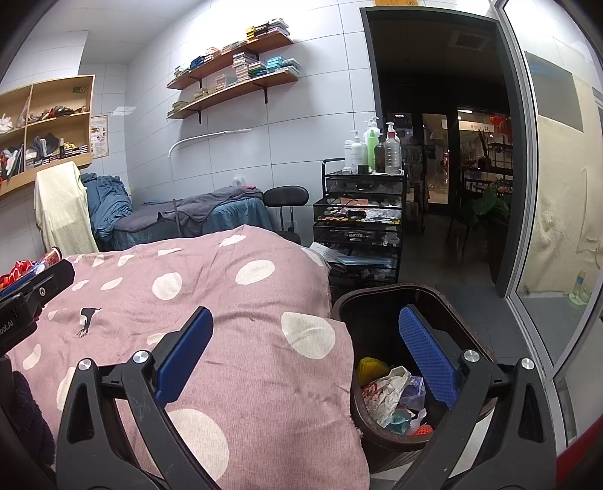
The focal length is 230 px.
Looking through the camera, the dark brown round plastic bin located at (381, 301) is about 16.6 in away.
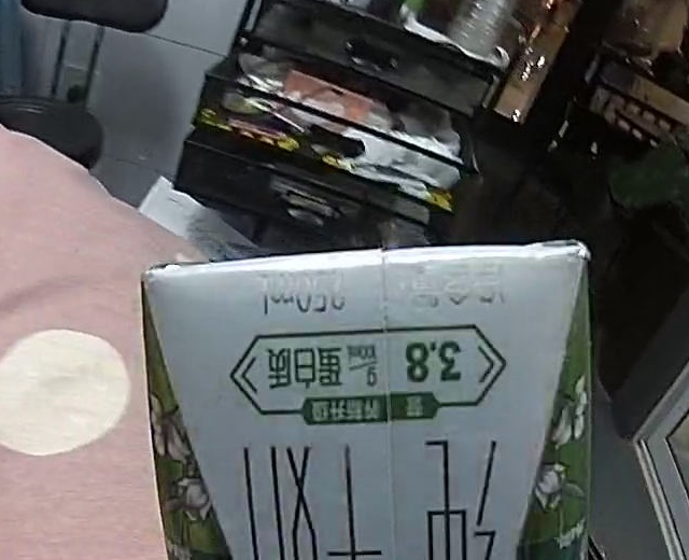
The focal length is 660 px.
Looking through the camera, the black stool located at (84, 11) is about 45.4 in away.
